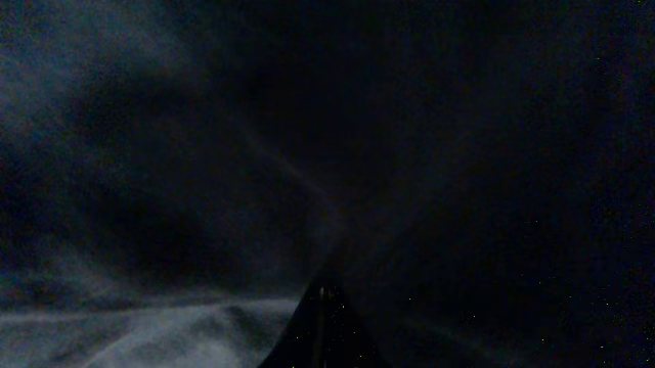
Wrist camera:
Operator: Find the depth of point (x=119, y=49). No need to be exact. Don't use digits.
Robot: Thirteen centimetres.
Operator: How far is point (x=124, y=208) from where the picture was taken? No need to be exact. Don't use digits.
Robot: Fourteen centimetres.
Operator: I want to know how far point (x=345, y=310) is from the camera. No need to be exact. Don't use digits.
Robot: Eight centimetres.
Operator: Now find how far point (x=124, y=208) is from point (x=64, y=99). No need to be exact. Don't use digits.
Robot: Five centimetres.
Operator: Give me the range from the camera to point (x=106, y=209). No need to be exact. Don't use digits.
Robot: Fourteen centimetres.
